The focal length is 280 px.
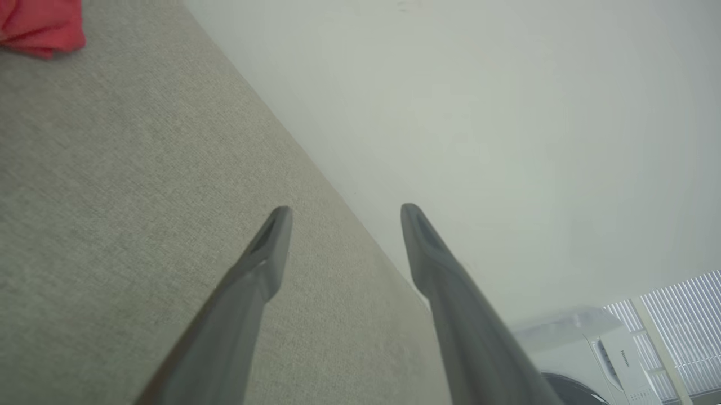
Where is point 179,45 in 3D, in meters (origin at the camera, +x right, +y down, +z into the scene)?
(-0.188, -0.154, 0.280)

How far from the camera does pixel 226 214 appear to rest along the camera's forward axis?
0.229m

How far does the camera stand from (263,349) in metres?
0.205

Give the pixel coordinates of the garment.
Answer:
(42,25)

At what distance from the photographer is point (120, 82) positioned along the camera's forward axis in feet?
0.641

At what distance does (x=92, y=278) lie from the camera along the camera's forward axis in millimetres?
135

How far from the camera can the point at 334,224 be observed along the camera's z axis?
0.405 m

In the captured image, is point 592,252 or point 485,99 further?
point 592,252

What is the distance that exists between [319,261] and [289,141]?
196 millimetres

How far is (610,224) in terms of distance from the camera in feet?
2.642

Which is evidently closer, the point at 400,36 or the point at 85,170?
the point at 85,170

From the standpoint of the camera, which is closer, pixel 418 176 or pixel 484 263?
pixel 418 176

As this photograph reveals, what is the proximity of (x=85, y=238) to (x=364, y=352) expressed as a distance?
11.31 inches

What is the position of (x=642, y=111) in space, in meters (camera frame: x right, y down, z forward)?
(0.658, -0.190, 0.608)

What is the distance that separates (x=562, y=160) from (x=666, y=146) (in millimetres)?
266

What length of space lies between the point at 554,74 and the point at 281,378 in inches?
27.86

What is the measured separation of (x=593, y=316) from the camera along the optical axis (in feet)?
3.433

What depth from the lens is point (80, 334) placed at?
0.405ft
